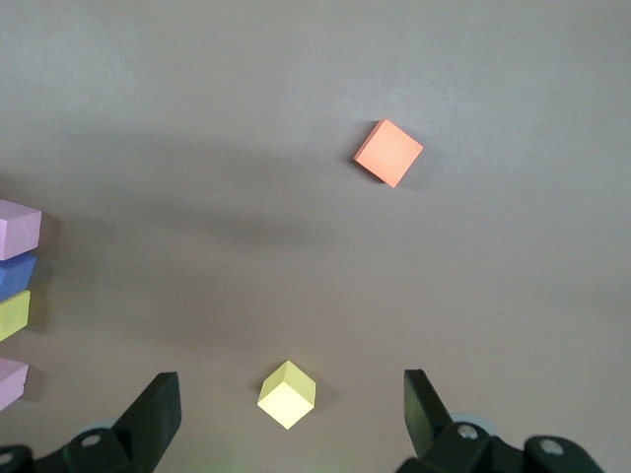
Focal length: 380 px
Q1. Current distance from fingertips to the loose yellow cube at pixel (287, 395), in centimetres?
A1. ~43.9 cm.

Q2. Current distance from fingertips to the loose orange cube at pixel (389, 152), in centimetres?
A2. ~36.3 cm.

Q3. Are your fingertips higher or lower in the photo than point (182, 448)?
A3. Higher.

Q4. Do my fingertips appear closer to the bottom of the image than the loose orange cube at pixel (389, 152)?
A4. Yes.

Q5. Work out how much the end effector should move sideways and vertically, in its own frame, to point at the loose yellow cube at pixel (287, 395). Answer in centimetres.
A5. Left by 3.1 cm and down by 22.0 cm.

